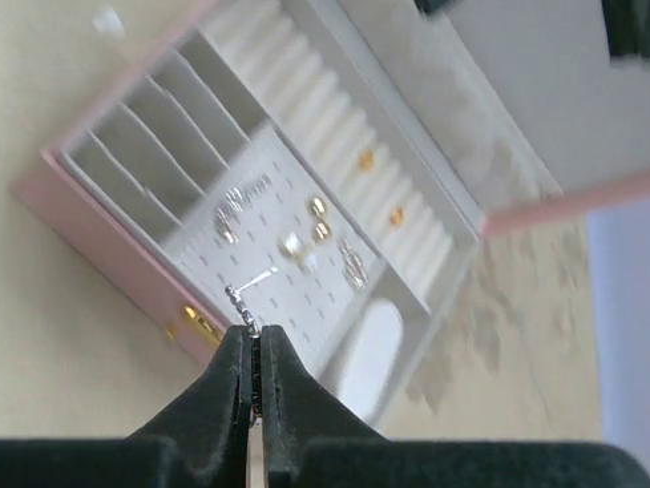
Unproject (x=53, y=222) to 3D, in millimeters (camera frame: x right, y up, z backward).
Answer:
(-142, 11, -289)

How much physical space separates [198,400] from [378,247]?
0.264 metres

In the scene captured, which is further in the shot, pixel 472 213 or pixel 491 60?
pixel 472 213

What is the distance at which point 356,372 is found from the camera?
0.318 meters

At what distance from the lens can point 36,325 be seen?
0.954 feet

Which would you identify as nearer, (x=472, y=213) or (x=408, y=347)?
(x=408, y=347)

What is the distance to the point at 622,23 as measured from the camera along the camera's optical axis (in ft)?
0.289

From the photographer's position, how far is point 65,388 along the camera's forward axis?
0.977ft

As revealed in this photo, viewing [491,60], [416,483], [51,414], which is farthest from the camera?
[491,60]

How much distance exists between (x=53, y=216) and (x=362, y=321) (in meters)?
0.175

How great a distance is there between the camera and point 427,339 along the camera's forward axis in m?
0.358

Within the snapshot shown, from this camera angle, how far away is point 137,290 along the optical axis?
30.0cm

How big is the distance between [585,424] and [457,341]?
23.3 cm

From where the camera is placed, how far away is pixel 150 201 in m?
0.258

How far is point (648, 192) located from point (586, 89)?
0.068m

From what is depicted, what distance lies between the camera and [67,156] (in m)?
0.231

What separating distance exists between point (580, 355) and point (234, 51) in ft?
1.676

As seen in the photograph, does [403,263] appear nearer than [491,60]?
No

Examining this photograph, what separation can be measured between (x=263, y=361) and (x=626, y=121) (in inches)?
11.56

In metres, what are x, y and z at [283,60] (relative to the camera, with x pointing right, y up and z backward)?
(-0.024, 0.102, -0.326)

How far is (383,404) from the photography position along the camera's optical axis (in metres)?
0.330

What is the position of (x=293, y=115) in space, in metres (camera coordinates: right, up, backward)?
(-0.019, 0.072, -0.326)

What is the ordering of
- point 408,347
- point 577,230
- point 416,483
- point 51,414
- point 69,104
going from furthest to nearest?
point 577,230 > point 408,347 > point 69,104 > point 51,414 > point 416,483
